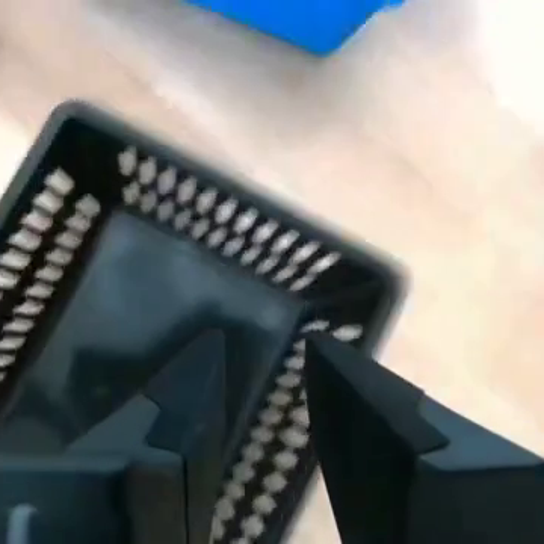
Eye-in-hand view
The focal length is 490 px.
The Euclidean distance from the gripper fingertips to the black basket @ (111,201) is 3.9 in.
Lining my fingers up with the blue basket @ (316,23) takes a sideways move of 1.0 in to the right.
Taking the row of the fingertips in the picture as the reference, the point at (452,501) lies below it.
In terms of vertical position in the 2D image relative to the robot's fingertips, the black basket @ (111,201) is further up.
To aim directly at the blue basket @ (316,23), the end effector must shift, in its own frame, up.
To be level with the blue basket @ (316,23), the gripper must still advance 4.0 in.
